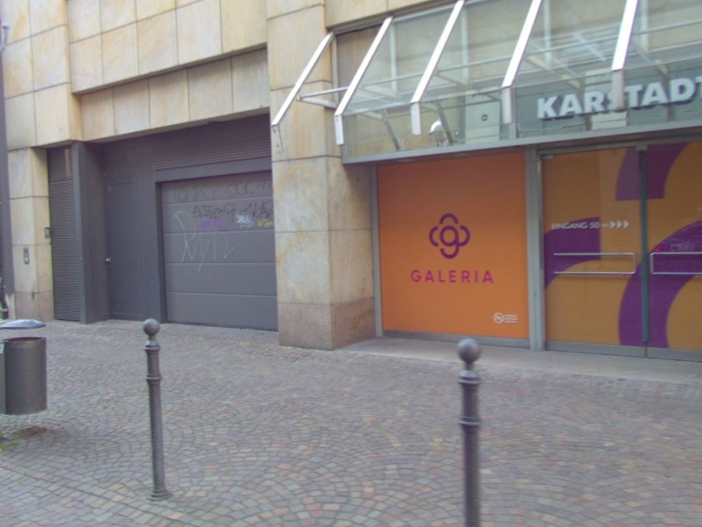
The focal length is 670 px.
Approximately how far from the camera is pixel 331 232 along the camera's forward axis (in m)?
8.16

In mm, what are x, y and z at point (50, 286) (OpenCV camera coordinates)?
(-5513, 417, 11837)

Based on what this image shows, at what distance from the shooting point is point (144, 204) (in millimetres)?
10882

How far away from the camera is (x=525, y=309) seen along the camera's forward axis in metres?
8.02

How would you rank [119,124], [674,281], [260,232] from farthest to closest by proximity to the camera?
1. [119,124]
2. [260,232]
3. [674,281]

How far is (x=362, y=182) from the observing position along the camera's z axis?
8.75 meters

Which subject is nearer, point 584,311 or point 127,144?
point 584,311

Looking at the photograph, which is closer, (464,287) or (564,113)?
(564,113)

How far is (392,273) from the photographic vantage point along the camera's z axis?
8.92 metres

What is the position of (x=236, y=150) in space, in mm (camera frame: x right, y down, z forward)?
(-1693, -1630, 9712)

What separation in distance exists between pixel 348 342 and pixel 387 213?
68.6 inches

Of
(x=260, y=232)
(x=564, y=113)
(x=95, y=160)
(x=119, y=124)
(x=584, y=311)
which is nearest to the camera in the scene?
(x=564, y=113)

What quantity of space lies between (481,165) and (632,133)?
179 cm

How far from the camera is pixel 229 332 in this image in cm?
980

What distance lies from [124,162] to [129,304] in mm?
2375

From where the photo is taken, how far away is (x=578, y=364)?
7045mm

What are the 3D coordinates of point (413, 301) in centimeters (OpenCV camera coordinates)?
(79, 49, 880)

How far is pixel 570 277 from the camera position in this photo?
7739 millimetres

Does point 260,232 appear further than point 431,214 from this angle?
Yes

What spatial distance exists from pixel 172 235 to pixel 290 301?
3.28 metres

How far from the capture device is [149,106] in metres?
10.1

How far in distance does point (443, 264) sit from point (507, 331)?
1.10m

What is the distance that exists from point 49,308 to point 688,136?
10.4m
